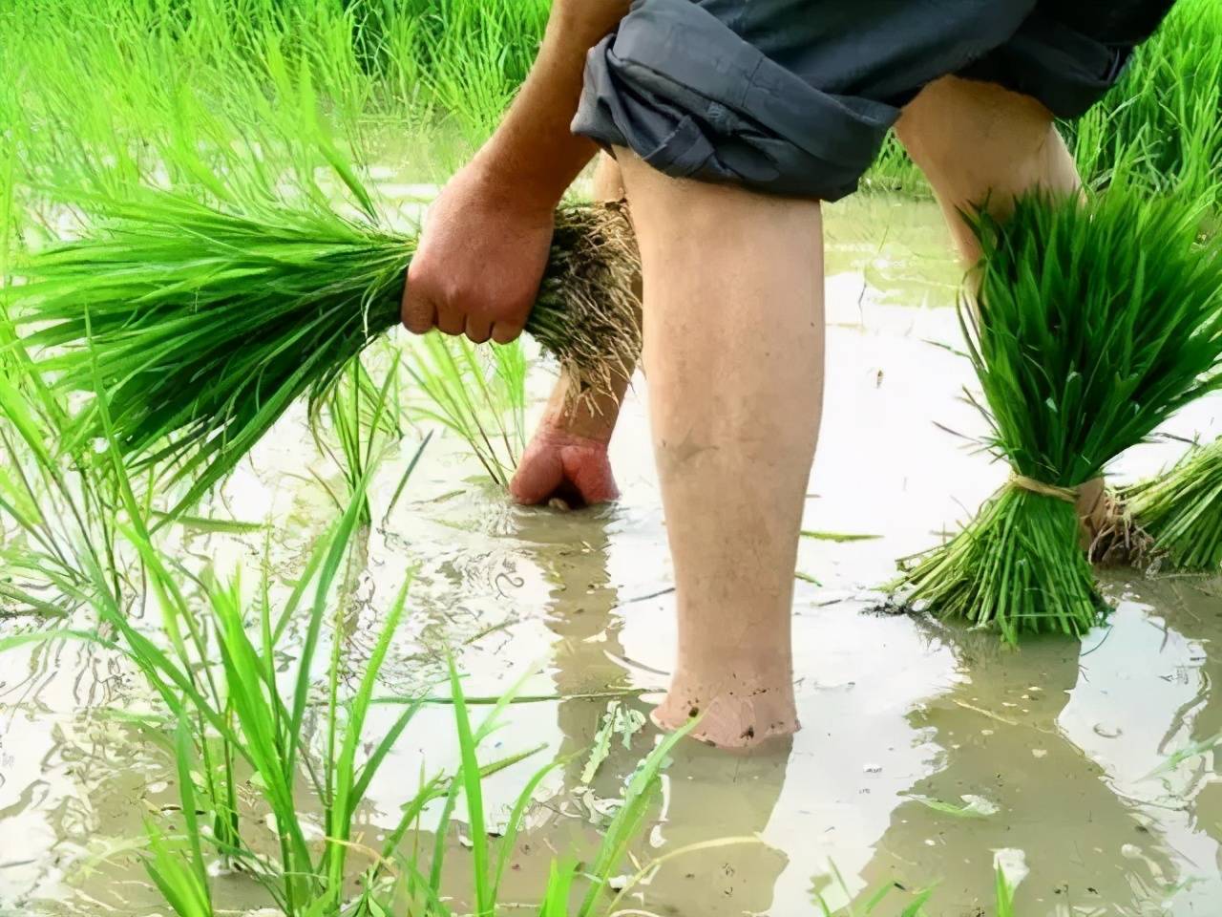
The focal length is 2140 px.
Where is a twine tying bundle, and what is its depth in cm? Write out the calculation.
Position in the image: (1043, 488)
Opposite edges: (1009, 479), (1077, 497)
Size in pixels = √((1077 - 1009)² + (497 - 479)²) = 70 px
Real size ≈ 4.9 cm
Distance = focal length · real size / size in pixels = 2140 · 4.9 / 70 = 149.8 cm
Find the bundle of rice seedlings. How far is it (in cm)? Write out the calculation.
Position in the image: (269, 315)
Opposite edges: (30, 335), (631, 287)
Size in pixels = √((631 - 30)² + (335 - 287)²) = 603 px
Real size ≈ 42.0 cm
Distance = focal length · real size / size in pixels = 2140 · 42.0 / 603 = 149.1 cm
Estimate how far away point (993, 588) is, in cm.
153.1
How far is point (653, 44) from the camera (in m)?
1.27
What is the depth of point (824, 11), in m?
1.27
